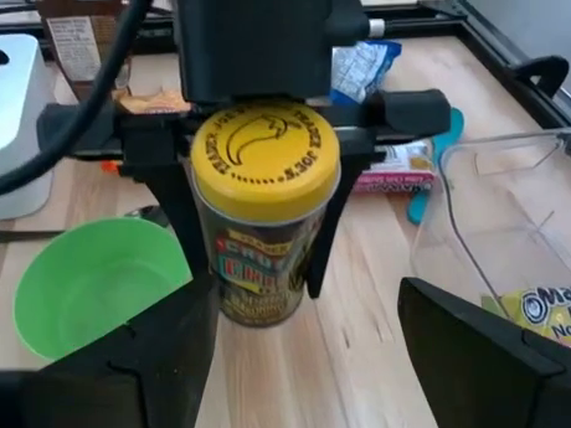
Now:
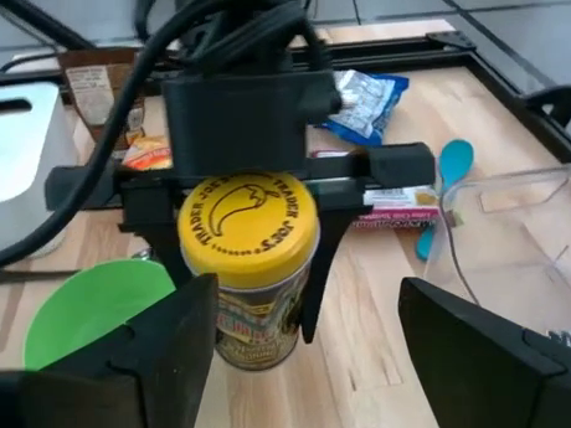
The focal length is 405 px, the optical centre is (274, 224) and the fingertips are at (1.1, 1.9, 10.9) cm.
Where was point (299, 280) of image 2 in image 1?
[313, 226]
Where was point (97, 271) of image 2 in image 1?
[85, 230]
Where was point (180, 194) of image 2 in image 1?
[185, 137]
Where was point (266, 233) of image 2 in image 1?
[288, 162]
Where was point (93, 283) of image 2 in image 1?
[82, 243]
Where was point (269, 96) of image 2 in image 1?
[295, 11]
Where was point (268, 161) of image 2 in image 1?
[292, 84]
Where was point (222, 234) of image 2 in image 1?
[240, 162]
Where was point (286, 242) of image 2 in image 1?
[310, 172]
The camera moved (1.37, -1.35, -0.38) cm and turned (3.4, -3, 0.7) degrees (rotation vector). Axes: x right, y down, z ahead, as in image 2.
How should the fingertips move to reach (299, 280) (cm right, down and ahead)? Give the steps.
Same point in image 1: (313, 226)
Lens distortion: small
Corrected for the turn = (313, 226) rotated by (-3.4, 3, -0.7) degrees = (335, 250)
Parallax in x = 335 − 299 = 36 px
Pixels from centre = 335 − 274 = 61 px
Depth = (focal length × move right − pixels from centre × move ahead) ÷ parallax = (405 × 1.37 − 61 × (-0.38)) ÷ 36 = (554.85 − (-23.18)) ÷ 36 = 578.03 ÷ 36 = 16.1 cm
Right of the camera = (x − centre x) × depth ÷ focal length = (299 − 274) × 16.1 ÷ 405 = 1.0 cm
Down from the camera = (y − centre y) × depth ÷ focal length = (280 − 224) × 16.1 ÷ 405 = 2.2 cm
From the fingertips = (right, down, depth) − fingertips = (1.0, 2.2, 16.1) − (1.1, 1.9, 10.9) = (-0.1, 0.3, 5.2) cm
Between the fingers? no
